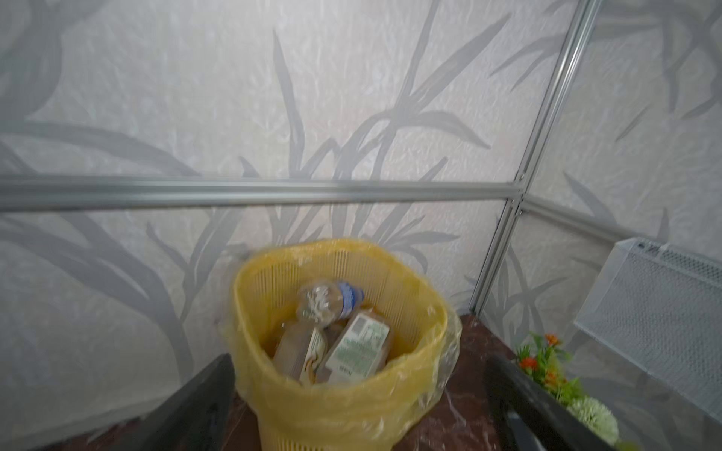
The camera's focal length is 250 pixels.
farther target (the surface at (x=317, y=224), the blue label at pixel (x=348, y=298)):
surface at (x=317, y=224)
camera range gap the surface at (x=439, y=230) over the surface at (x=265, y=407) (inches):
17
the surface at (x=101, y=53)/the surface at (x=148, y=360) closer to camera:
surface at (x=101, y=53)
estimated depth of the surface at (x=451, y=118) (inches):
21
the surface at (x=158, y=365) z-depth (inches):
18
